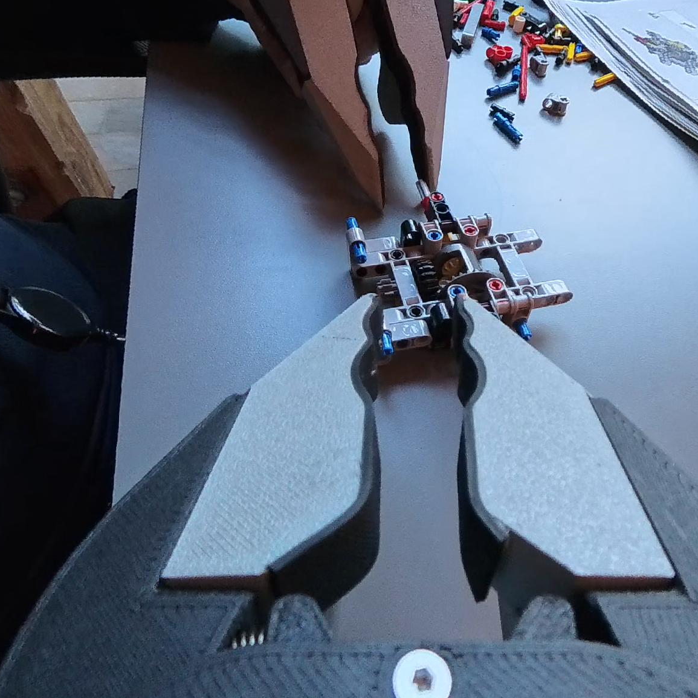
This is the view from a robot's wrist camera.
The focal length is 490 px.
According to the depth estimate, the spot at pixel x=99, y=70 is 372 millimetres from the camera.
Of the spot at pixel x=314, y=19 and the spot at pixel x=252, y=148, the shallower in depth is the spot at pixel x=314, y=19.
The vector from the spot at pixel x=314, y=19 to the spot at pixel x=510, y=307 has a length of 151 millimetres.
